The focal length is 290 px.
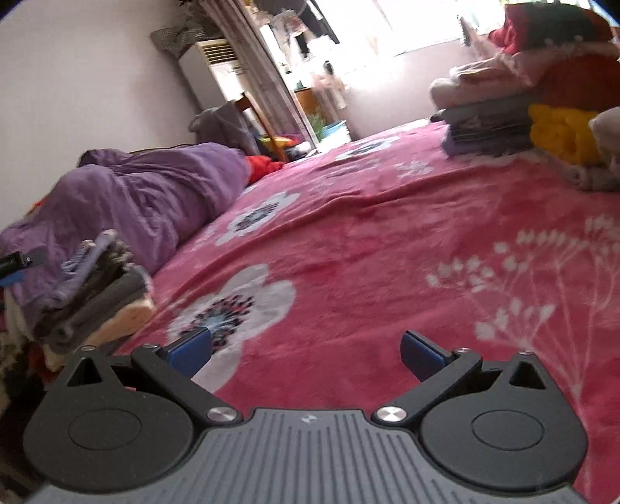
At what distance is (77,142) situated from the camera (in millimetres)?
1200

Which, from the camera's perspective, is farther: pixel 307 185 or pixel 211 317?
pixel 307 185

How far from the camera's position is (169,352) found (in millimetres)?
90

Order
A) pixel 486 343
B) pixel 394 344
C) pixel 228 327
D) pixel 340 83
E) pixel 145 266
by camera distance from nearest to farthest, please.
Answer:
pixel 486 343
pixel 394 344
pixel 228 327
pixel 145 266
pixel 340 83

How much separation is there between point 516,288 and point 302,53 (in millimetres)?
3390

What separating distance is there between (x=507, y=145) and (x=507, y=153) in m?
0.027

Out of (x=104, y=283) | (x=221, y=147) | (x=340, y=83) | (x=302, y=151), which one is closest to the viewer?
(x=104, y=283)

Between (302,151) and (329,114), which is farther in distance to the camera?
(329,114)

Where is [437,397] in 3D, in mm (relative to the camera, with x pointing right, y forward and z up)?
(33, 63, -34)

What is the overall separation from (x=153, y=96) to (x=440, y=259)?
2230mm

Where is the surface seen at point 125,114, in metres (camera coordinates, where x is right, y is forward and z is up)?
(-1.236, 1.456, 1.006)

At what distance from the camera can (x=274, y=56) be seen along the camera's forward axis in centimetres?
193.0

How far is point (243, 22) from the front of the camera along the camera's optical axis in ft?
5.488

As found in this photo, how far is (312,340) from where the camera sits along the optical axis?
25.2 centimetres

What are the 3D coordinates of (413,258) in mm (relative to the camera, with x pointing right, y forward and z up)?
(105, 276, 6)

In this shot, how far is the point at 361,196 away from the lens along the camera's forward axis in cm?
42.3

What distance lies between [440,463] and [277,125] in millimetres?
2429

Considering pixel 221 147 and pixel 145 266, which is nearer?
pixel 145 266

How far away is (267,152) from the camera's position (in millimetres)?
1494

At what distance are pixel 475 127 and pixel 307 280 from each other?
0.390 meters

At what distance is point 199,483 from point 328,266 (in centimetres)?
30.9

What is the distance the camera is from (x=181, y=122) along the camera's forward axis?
1830mm

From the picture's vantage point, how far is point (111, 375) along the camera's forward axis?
62mm
